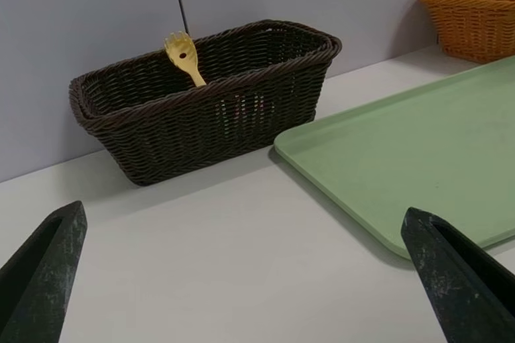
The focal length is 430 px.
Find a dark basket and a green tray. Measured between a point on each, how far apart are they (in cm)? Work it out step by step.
Dark basket: at (171, 126), depth ≈ 44.2 cm
Green tray: at (494, 148), depth ≈ 39.8 cm
Gap across the image ≈ 30.9 cm
Depth gap = 44.2 − 39.8 = 4.4 cm
Distance = √(gap across the image² + depth gap²) = √(30.9² + 4.4²) = 31.2 cm
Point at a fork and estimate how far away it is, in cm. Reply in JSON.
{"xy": [179, 47], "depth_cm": 54.8}
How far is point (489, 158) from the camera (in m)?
0.385
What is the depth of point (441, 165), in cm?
39.3
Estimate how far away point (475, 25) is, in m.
0.558
